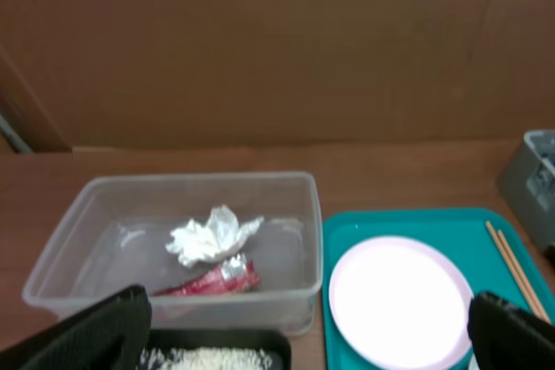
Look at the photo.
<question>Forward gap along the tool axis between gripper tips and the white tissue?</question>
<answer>30.4 centimetres forward.</answer>
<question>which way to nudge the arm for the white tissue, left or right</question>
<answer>Should be left.</answer>
